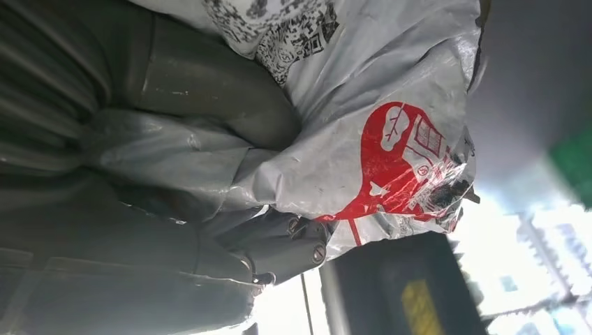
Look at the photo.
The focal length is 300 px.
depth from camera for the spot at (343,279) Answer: around 23.2 cm
